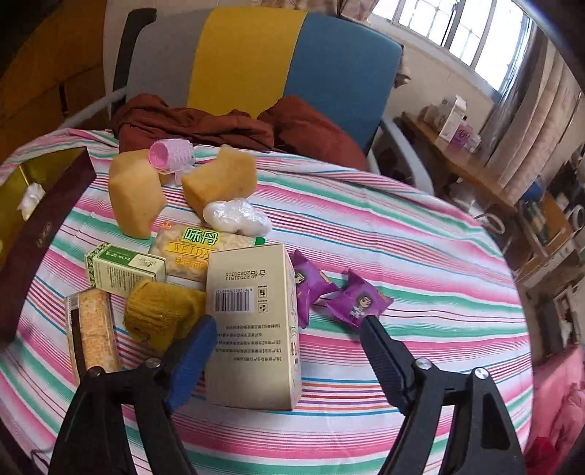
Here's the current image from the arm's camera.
Judging by depth only, is the point at (360,245) nearer to the viewer than the point at (348,444)?
Answer: No.
Need to know the nearer one: the point at (136,214) or the point at (203,423).
Answer: The point at (203,423).
please estimate depth for the point at (214,134)
Measure in centimetres.
Answer: 28.8 cm.
Of the two, the point at (103,311) and the point at (293,394), which one is farther back?
Answer: The point at (103,311).
